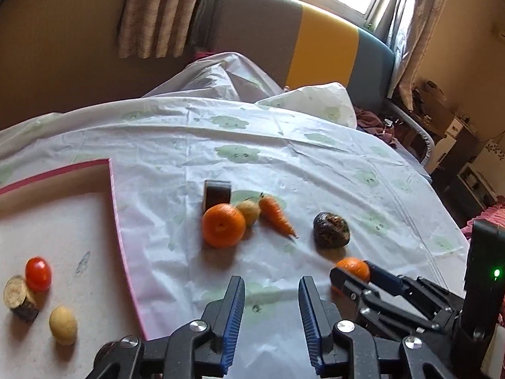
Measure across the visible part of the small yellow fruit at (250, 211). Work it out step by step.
Actual span ~ 2.4 cm
Opposite edges: (244, 200), (255, 221)
Span in the image = sqrt((255 - 244)**2 + (221 - 200)**2) = 24 px
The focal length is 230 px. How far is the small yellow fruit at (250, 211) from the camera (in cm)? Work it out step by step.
Distance from the camera = focal length * actual span / span in the image = 230 * 2.4 / 24 = 23.0 cm
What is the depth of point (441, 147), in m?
1.58
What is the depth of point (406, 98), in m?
1.17
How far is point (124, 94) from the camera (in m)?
0.80
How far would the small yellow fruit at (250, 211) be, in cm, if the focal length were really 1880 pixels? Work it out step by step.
Distance from the camera = focal length * actual span / span in the image = 1880 * 2.4 / 24 = 188.0 cm
